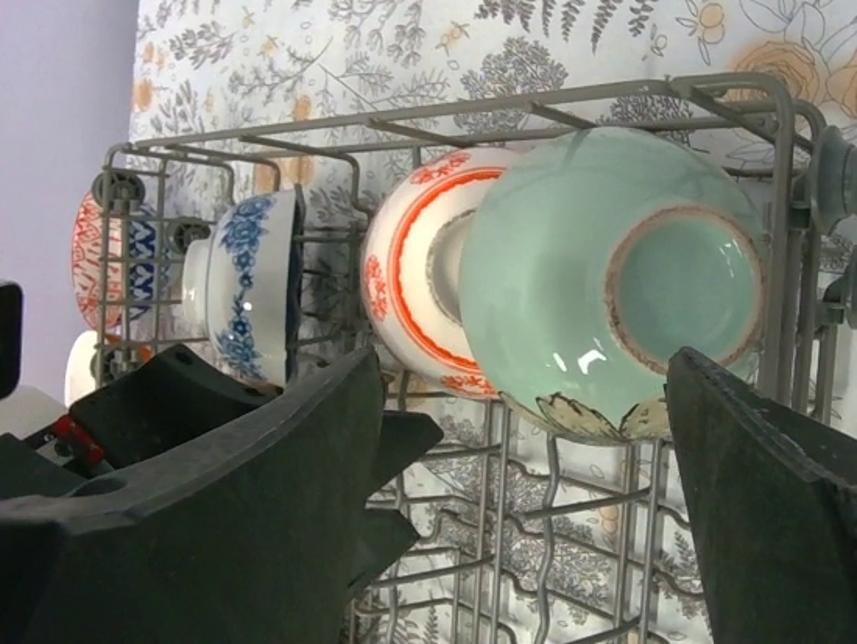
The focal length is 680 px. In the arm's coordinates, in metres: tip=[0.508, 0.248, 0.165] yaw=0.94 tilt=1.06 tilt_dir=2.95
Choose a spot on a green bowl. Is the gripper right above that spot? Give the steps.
Green bowl: at (614, 253)
Spot straight below the gripper: (643, 346)
Gap right in the picture ≈ -0.006 m
Gap up in the picture ≈ 0.027 m
Picture right, in the arm's axes = (cos(yaw), sin(yaw)) = (cos(0.94), sin(0.94)) = (0.590, 0.808)
Picture up, in the arm's axes = (-sin(yaw), cos(yaw)) = (-0.808, 0.590)
Move = gap right × picture right + gap up × picture up = -0.006 × (0.590, 0.808) + 0.027 × (-0.808, 0.590) = (-0.025, 0.011) m
New position = tip + move = (0.508, 0.248) + (-0.025, 0.011) = (0.483, 0.259) m
Length of the move = √((-0.025)² + 0.011²) = 0.027 m
Lined up (within 0.02 m)? 0.027 ≥ 0.02, so no
